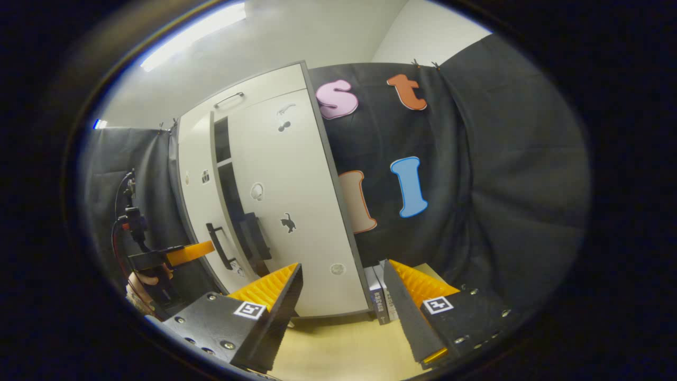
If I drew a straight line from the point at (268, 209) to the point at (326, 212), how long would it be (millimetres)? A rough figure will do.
145

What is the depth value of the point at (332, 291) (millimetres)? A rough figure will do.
412

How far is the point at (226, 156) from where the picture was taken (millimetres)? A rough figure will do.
442

